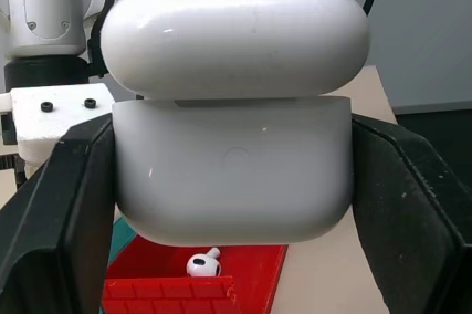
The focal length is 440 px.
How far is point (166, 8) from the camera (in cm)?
7.6
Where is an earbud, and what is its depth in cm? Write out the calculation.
Pixel: (202, 264)
Edge pixels: (188, 262), (217, 262)
Span in pixels = 217 − 188 = 29 px
Real span ≈ 1.7 cm
Depth = focal length × real span ÷ span in pixels = 440 × 1.7 ÷ 29 = 25.8 cm
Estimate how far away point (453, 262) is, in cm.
5.9
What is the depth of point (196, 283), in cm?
19.2
